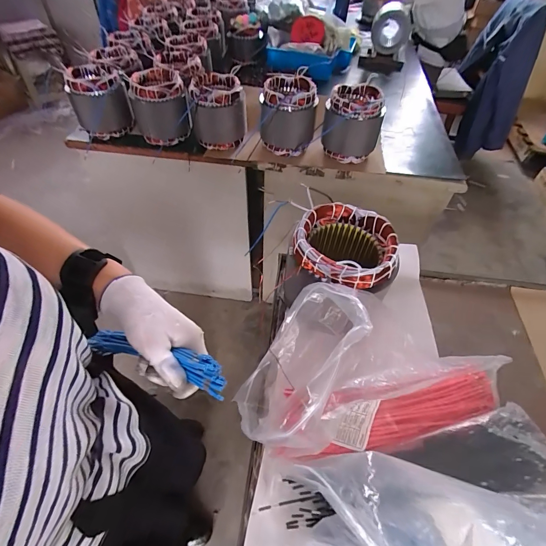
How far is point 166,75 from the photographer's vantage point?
3.037ft

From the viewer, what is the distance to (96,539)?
328mm

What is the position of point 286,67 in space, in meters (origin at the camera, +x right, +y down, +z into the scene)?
(0.050, -0.780, 1.226)

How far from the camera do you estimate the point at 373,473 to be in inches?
11.05

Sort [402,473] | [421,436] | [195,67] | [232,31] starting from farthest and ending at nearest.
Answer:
[232,31] > [195,67] > [421,436] > [402,473]

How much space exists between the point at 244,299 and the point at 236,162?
2.443ft

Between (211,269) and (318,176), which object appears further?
(211,269)

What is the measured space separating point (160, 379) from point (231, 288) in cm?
118.2

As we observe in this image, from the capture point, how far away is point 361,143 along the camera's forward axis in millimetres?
953

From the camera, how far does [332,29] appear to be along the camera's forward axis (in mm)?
1247

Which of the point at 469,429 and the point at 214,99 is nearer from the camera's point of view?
the point at 469,429

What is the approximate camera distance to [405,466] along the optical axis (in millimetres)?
286

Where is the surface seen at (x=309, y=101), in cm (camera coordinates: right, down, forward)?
(9.5, -45.3, 85.2)

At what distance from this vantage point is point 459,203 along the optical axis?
7.242ft

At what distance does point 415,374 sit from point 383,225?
0.684 feet

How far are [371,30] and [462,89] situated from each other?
83.4 cm

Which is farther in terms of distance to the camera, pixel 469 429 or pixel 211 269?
pixel 211 269

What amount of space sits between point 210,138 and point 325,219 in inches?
23.35

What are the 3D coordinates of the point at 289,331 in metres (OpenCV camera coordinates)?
(0.023, 0.078, 0.434)

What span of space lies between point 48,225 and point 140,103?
68.2 cm

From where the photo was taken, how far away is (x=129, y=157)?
3.374 ft

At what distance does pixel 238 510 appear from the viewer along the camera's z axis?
1.020 m

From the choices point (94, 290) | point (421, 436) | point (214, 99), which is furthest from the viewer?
point (214, 99)
